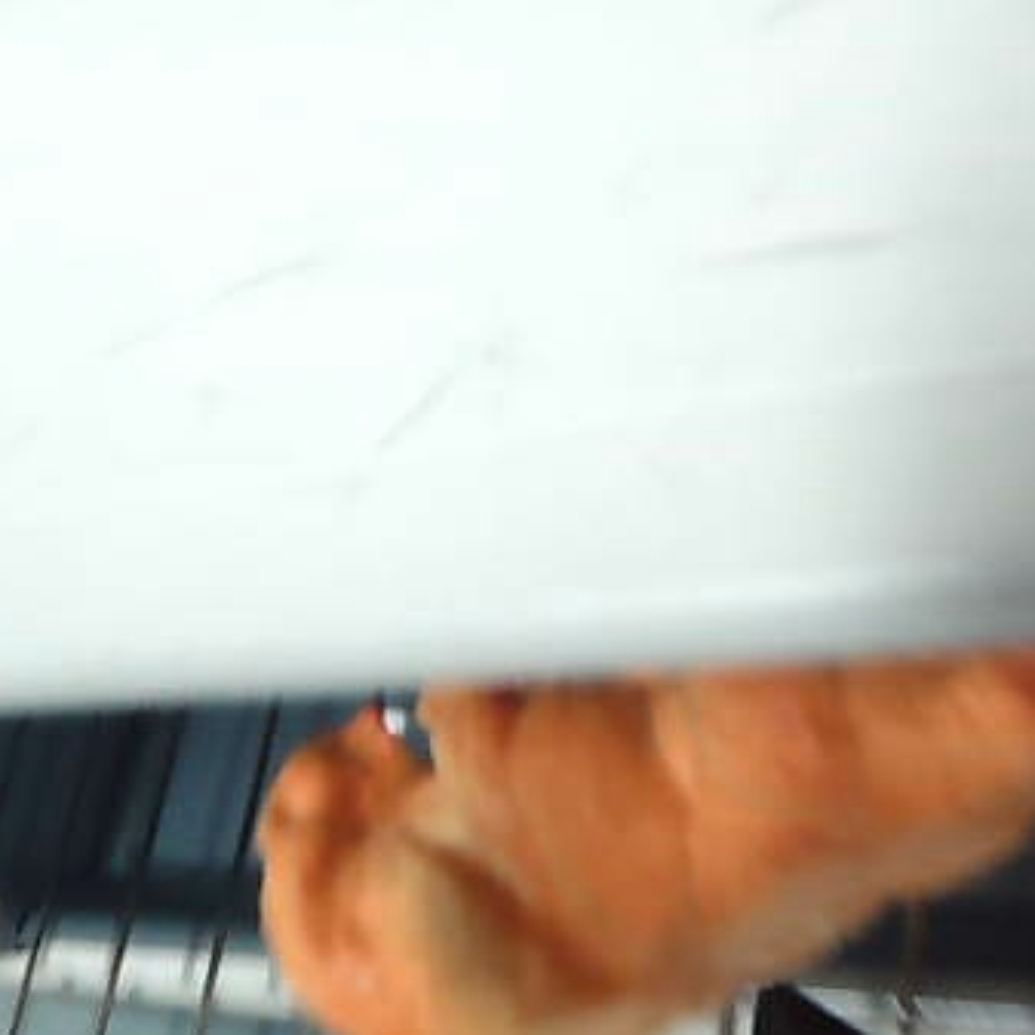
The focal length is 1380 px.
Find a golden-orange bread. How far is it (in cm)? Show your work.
Location: (618, 855)
Opposite edges: (262, 909), (1003, 859)
Size in pixels = √((1003 − 262)² + (909 − 859)²) = 743 px
True size ≈ 9.1 cm
Depth = focal length × true size ÷ size in pixels = 1380 × 9.1 ÷ 743 = 16.9 cm
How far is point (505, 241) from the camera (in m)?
0.086
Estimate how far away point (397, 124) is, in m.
0.097
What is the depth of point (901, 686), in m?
0.148
